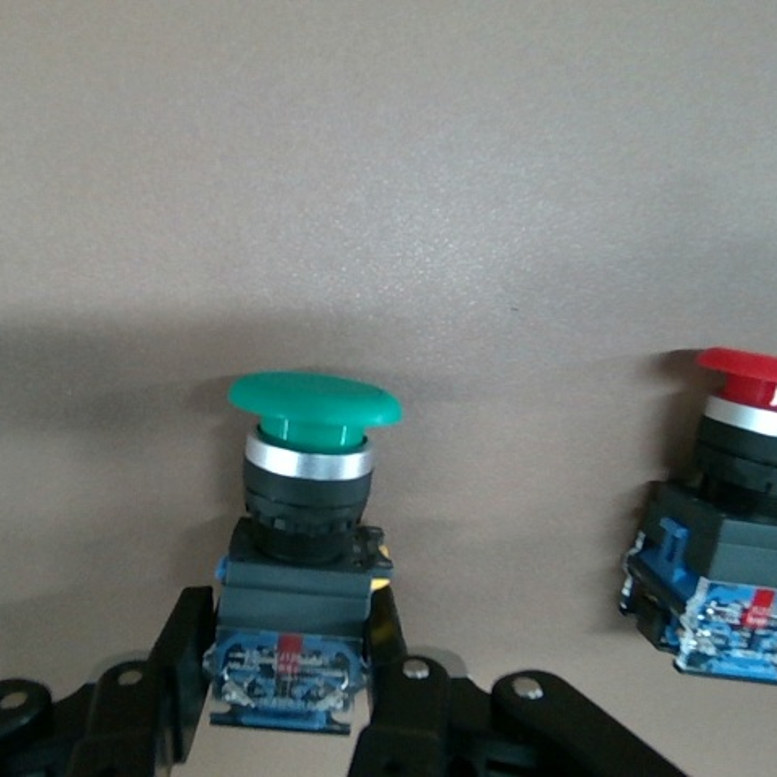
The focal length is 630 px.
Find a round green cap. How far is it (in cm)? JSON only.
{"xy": [314, 413], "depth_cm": 12.7}
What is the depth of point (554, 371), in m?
0.160
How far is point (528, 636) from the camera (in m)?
0.170
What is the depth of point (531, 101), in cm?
15.1
